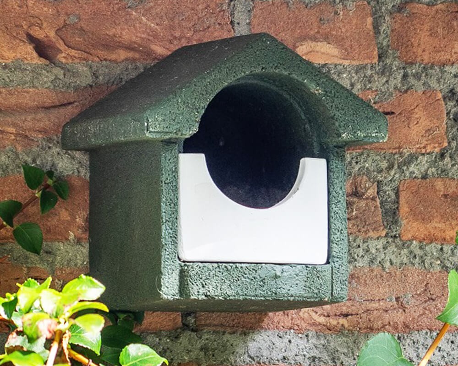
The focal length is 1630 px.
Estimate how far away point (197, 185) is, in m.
1.165
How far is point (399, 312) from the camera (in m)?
1.353
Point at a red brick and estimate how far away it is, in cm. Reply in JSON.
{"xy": [361, 308], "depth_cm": 134.8}
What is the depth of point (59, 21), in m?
1.302
